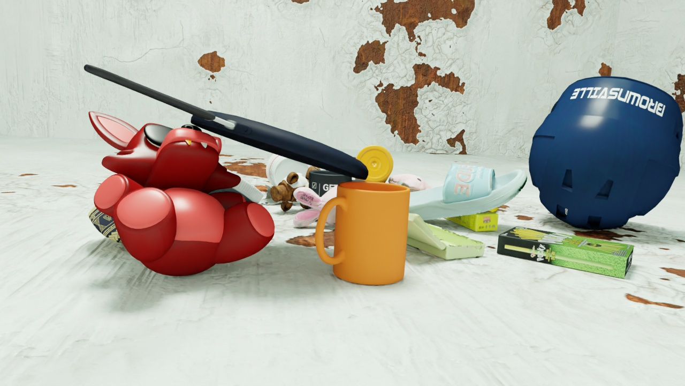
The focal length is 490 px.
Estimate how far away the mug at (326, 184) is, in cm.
81.3
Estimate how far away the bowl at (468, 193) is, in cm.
99.2
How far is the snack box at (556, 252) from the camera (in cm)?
63.6
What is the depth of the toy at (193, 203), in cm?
50.9
